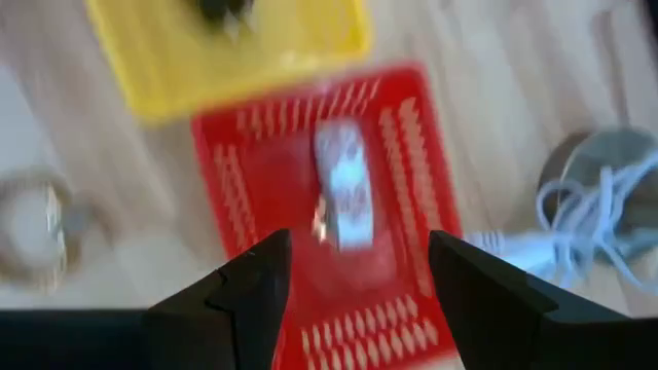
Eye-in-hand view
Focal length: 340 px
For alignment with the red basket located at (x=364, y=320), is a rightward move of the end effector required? Yes.
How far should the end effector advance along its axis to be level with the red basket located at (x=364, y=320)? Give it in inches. About 2.9 inches, forward only.
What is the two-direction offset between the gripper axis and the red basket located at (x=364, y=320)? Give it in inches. Shift 0.4 inches to the right and 3.9 inches down.
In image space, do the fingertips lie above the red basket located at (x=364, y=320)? Yes.
